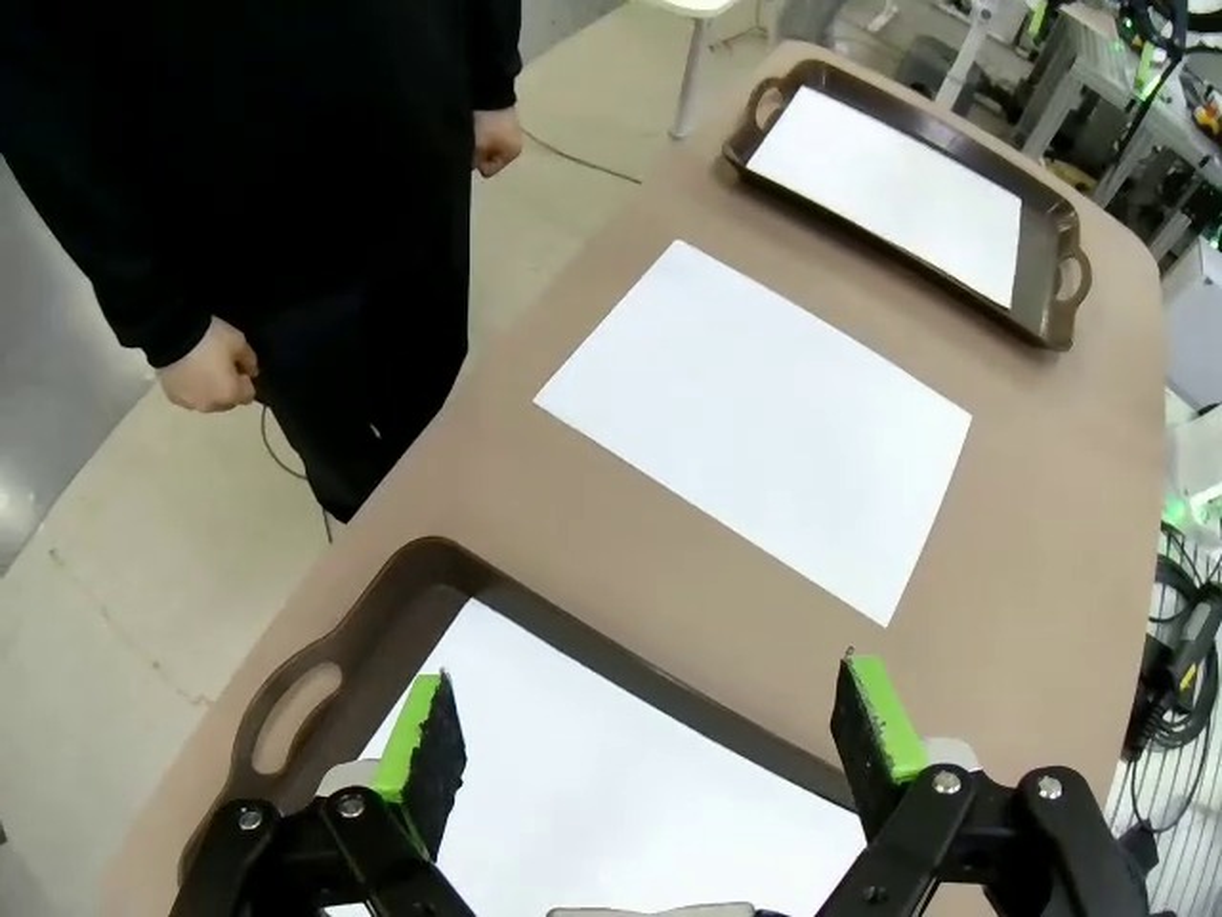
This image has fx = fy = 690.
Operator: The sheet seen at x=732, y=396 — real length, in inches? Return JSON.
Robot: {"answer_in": 12}
